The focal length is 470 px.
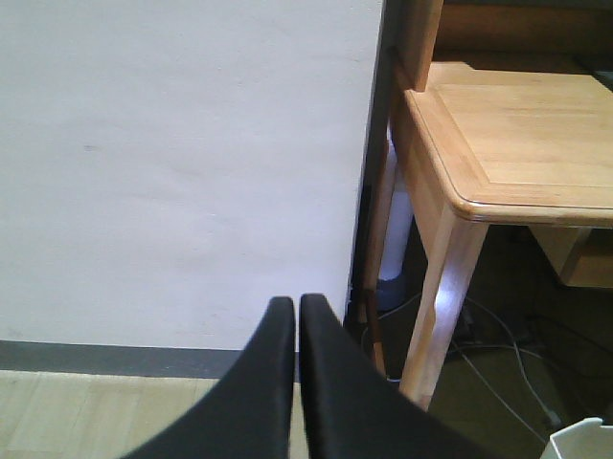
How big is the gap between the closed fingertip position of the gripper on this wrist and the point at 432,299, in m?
0.524

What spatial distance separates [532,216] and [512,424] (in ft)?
2.728

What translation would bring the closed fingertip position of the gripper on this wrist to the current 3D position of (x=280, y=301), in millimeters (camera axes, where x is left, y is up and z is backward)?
(4, 6, 0)

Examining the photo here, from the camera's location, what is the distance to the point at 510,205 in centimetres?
48.3

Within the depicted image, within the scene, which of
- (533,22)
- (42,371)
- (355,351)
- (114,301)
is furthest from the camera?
(42,371)

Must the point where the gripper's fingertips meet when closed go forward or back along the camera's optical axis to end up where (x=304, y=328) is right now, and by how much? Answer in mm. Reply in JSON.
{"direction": "back", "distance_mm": 20}

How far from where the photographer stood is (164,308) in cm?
101.8

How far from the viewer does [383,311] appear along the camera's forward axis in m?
1.367

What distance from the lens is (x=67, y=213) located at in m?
0.875

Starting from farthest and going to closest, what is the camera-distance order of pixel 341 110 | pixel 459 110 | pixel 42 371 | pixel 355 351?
pixel 42 371 > pixel 341 110 > pixel 459 110 > pixel 355 351

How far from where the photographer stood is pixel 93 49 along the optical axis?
0.695m

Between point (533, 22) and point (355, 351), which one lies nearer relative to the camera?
point (355, 351)

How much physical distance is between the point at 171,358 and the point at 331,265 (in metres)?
0.465

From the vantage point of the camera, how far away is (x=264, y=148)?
78.4 centimetres

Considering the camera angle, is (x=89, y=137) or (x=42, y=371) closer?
(x=89, y=137)

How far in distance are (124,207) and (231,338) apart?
398mm

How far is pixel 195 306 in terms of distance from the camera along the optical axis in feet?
3.325

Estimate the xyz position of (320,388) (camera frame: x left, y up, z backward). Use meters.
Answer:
(-0.004, -0.029, -0.078)

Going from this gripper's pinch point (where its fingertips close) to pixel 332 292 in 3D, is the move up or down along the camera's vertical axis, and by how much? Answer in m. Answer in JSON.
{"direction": "down", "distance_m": 0.142}

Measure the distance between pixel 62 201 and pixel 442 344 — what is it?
682 millimetres

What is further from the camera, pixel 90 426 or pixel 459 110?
pixel 90 426

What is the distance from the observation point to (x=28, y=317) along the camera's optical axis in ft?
3.456

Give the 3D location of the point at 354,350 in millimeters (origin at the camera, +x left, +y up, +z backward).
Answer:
(-11, -27, -90)

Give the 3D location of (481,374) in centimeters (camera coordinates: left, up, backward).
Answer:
(-46.7, -42.0, -121.3)

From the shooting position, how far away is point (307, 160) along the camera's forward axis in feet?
2.608

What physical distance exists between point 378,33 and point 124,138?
17.01 inches

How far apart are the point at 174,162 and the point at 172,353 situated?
0.517m
